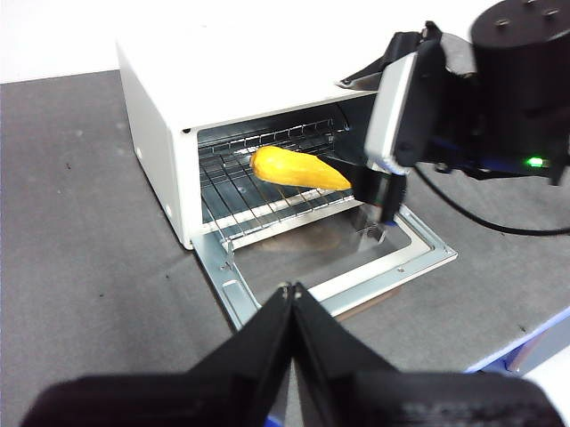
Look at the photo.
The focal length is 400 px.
which of the spot at (36,254) and the spot at (310,99) does the camera see from farther away
Reply in plain English.
=> My answer is the spot at (36,254).
camera-to-spot at (445,277) minus camera-to-spot at (42,349)? Reply in plain English.
=> 12.9 centimeters.
Which is the far one, the spot at (476,68) or the spot at (337,122)? Reply in plain English.
=> The spot at (337,122), it's more distant.
